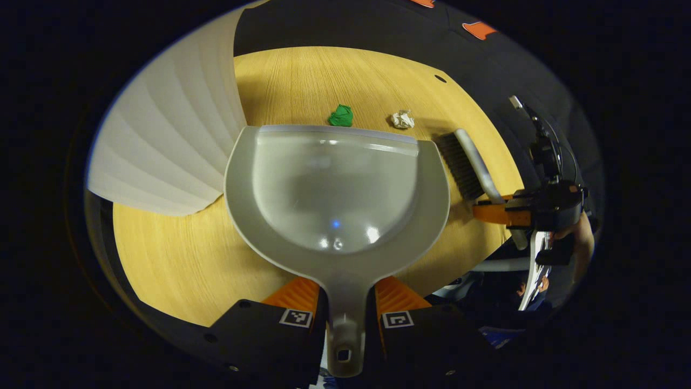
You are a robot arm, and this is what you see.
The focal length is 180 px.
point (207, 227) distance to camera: 14.4 cm
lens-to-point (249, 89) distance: 20.7 cm
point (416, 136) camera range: 25.7 cm
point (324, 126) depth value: 15.1 cm
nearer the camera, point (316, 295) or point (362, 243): Point (316, 295)
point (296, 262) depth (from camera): 11.3 cm
